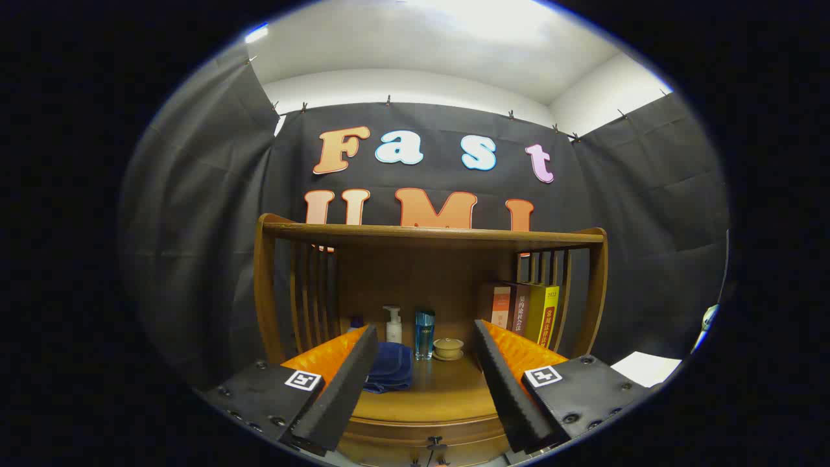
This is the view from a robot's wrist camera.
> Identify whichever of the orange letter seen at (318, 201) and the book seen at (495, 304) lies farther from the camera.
the orange letter
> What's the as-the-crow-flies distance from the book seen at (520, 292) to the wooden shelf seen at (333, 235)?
approximately 43.8 cm
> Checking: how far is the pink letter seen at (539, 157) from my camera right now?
approximately 100.1 cm
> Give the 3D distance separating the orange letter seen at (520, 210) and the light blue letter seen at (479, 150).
approximately 40.6 cm
